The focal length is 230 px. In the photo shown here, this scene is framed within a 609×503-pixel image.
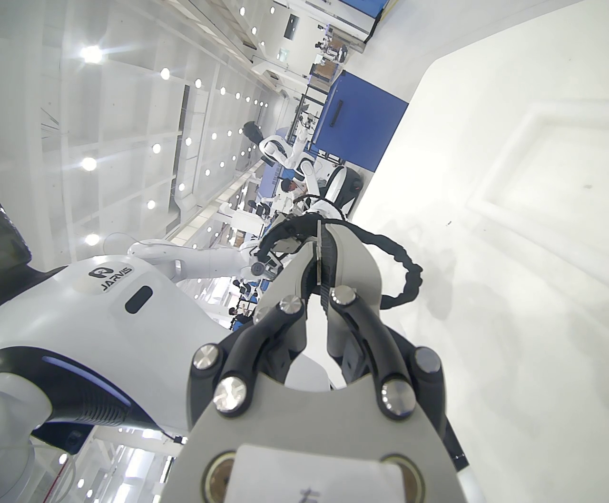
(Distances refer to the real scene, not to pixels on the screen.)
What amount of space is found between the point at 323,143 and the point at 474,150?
3.582 feet

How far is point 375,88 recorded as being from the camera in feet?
3.959

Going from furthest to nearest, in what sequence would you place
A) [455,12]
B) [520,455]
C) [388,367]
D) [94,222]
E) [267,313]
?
[94,222] > [455,12] > [520,455] > [267,313] > [388,367]

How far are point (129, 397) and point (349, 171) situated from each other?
3.067 metres

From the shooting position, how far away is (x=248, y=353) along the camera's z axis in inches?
2.66

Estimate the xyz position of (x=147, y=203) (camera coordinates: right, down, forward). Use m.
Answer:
(-3.192, -0.760, 4.485)

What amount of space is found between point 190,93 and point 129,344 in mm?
5739

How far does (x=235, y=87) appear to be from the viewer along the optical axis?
19.850ft

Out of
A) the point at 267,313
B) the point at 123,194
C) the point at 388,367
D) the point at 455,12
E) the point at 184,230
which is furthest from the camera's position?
the point at 184,230

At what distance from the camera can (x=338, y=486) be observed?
42 millimetres

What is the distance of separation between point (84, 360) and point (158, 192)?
17.503ft

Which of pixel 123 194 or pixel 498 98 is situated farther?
pixel 123 194

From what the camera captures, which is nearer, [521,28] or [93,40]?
[521,28]

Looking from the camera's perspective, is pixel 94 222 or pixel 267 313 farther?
pixel 94 222

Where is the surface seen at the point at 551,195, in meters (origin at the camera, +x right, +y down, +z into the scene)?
(0.301, -0.056, 0.260)

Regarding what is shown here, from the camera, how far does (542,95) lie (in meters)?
0.303

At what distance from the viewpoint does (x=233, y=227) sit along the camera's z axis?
603.9 cm

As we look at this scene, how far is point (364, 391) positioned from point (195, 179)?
657.4 centimetres

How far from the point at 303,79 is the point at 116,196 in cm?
544.7

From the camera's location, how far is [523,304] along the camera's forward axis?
25.3cm

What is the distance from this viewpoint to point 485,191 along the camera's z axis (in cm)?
35.7

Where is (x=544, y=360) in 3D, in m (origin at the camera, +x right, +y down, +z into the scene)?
(0.245, 0.122, 0.213)

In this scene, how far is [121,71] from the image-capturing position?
119.53 inches
